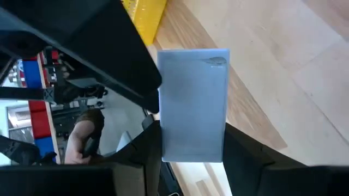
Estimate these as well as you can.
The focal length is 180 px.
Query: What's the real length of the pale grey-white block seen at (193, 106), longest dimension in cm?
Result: 5.8
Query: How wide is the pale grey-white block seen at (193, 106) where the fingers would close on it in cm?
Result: 3.3
